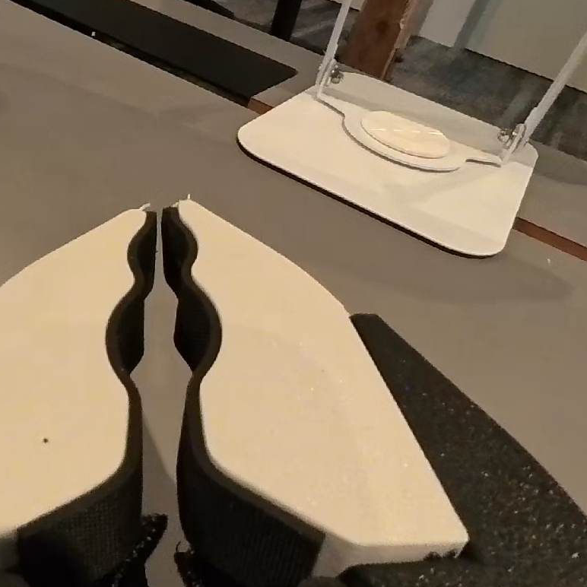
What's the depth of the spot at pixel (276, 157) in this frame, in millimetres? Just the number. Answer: 374
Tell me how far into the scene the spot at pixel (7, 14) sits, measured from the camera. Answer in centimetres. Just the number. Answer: 43.7
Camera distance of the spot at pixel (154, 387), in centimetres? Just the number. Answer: 21.3
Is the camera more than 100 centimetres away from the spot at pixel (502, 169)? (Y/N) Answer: N.
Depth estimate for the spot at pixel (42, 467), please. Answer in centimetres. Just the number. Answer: 6.6
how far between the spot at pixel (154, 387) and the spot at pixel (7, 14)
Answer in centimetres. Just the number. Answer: 38.2
